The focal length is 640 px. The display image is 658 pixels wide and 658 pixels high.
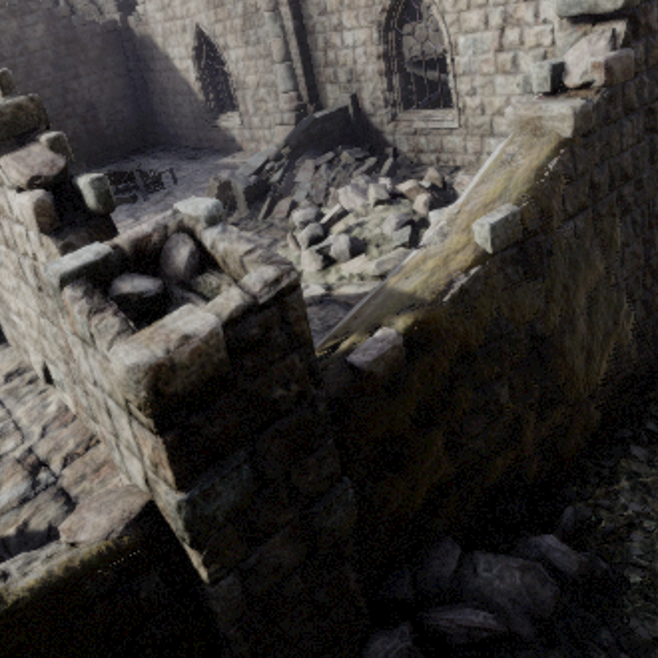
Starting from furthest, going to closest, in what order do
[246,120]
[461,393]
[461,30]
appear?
[246,120]
[461,30]
[461,393]

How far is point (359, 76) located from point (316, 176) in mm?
3050

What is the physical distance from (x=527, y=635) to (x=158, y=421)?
170 inches

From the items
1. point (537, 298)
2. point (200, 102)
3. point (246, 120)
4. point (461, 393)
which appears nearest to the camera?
point (461, 393)

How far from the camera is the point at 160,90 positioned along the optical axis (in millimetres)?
22052

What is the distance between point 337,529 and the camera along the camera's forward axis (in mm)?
5483

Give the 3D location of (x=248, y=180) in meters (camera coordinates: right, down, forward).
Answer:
(-1.81, -3.34, 13.77)

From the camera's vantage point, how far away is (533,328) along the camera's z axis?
7575 millimetres

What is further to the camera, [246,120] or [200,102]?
[200,102]

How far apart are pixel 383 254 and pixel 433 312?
13.2 ft

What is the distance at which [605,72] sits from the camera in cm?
740

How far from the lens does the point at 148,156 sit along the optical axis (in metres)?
22.2

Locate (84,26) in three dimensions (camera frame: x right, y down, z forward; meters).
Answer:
(-8.87, -11.02, 21.01)

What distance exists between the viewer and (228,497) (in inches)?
180

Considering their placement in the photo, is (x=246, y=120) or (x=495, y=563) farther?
(x=246, y=120)

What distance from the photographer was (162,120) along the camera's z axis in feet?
75.1

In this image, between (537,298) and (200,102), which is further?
(200,102)

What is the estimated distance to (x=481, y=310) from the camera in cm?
681

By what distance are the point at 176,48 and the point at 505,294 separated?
56.7 feet

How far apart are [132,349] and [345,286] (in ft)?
20.3

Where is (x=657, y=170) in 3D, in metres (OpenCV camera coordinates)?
(4.22, -2.13, 8.74)

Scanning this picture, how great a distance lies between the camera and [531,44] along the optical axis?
1148 cm

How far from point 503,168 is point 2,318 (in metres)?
7.63
